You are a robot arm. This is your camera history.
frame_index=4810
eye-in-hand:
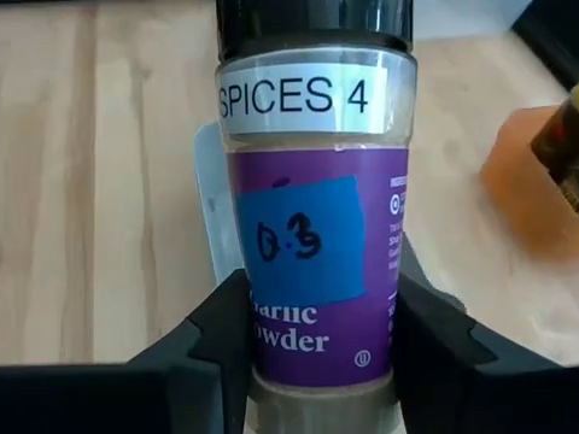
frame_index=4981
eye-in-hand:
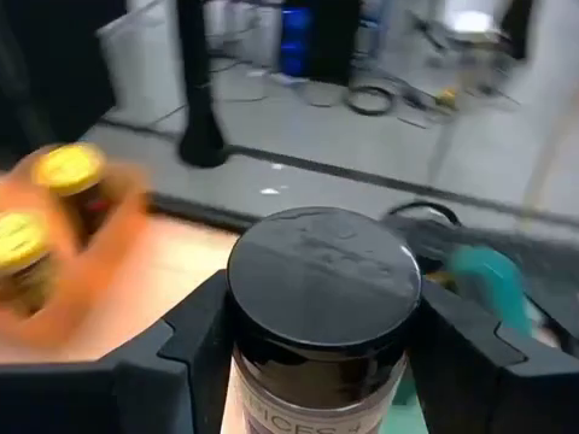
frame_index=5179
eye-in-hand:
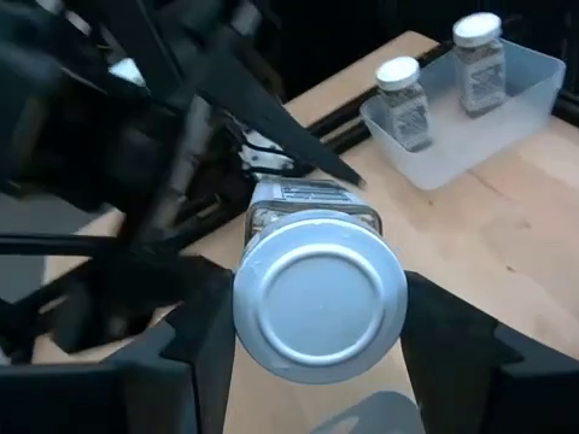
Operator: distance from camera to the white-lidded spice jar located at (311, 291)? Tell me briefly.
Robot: Roughly 9.5 centimetres.
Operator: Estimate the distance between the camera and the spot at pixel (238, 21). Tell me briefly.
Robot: Roughly 17.3 centimetres.
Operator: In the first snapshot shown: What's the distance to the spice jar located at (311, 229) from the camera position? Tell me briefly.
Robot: Roughly 7.5 centimetres.
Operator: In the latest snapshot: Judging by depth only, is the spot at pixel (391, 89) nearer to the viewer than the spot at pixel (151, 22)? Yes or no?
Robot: No
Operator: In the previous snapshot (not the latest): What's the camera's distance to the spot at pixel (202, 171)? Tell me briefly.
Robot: It's 173.8 centimetres away.
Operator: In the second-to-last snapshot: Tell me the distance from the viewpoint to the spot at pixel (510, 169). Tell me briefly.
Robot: About 193.0 centimetres from the camera.
